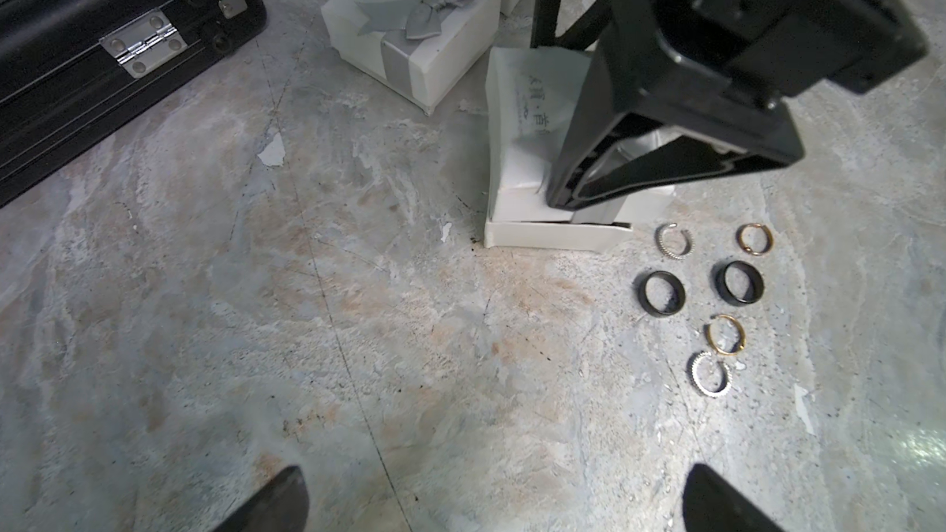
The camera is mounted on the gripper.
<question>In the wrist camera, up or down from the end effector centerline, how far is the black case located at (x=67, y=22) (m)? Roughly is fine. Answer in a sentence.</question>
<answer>Measured in the wrist cam image, the black case located at (x=67, y=22)'s vertical distance from the end effector's aim line is 0.10 metres up.</answer>
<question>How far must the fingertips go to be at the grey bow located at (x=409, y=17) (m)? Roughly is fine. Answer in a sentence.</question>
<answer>The distance from the fingertips to the grey bow located at (x=409, y=17) is 0.21 metres.</answer>
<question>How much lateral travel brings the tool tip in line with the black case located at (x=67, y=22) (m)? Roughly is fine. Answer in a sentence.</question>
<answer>Relative to the jaws, the side-to-side position of the black case located at (x=67, y=22) is 0.20 metres to the left.</answer>
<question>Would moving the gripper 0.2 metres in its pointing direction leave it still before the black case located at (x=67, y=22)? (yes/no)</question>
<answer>no</answer>
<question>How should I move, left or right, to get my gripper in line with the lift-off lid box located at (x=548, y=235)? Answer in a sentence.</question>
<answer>Measured against the claw, the lift-off lid box located at (x=548, y=235) lies right.</answer>
